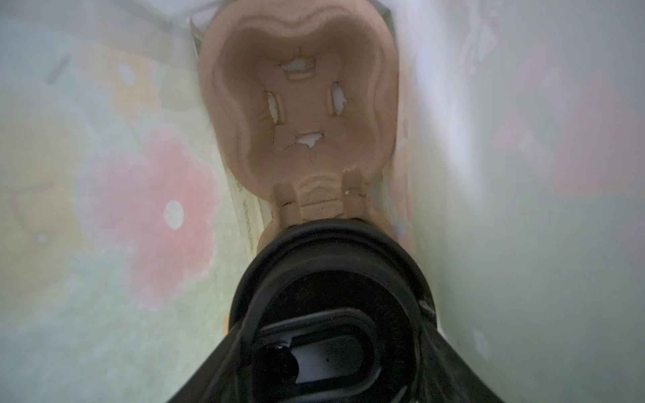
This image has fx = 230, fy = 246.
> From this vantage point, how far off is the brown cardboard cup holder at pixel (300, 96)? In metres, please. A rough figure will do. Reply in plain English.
0.15 meters from the camera.
